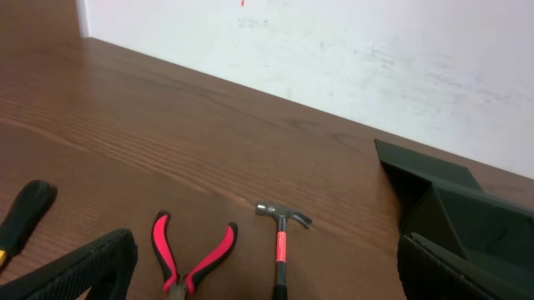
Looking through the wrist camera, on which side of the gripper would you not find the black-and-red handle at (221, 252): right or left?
Right

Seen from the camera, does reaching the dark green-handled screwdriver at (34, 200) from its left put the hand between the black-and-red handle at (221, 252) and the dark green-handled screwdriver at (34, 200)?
No

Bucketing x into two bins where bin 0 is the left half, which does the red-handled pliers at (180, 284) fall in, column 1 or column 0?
Column 0

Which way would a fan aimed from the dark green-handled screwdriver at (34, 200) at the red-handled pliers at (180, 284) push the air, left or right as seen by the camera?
Right

